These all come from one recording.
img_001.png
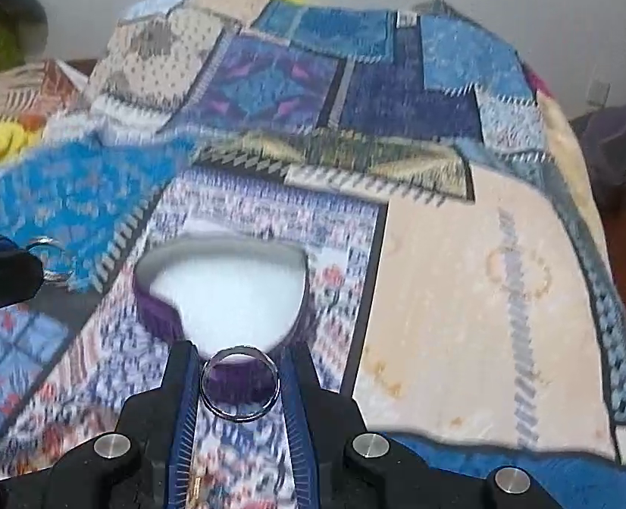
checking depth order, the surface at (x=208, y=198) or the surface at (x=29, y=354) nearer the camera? The surface at (x=29, y=354).
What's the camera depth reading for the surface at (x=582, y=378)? Roughly 254 millimeters.
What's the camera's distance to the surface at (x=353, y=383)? Roughly 250 millimeters.
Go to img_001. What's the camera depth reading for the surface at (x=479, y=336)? Roughly 278 millimeters.
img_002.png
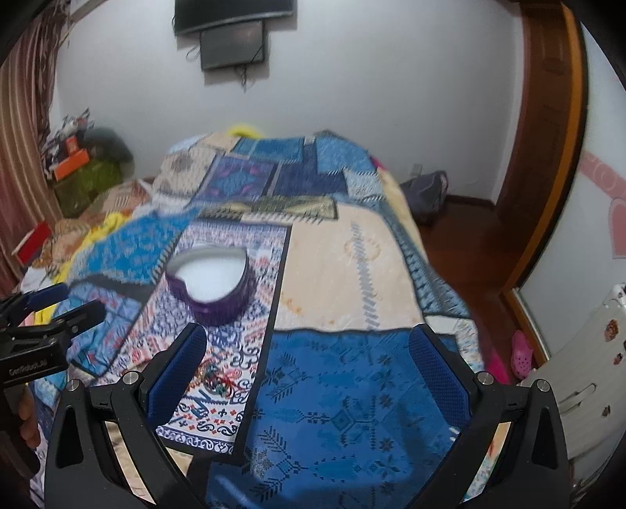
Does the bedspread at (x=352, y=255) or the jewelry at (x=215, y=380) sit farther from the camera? The bedspread.
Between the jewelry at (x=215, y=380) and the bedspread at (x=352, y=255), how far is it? Roughly 238 millimeters.
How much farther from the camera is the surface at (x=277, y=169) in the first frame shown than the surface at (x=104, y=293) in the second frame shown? 149 millimeters.
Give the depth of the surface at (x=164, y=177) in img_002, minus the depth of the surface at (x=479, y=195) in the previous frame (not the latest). 220 millimeters.
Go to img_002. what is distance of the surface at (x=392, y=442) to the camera Roughly 137 millimeters.
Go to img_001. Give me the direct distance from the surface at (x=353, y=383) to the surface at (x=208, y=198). Roughly 189 millimeters.
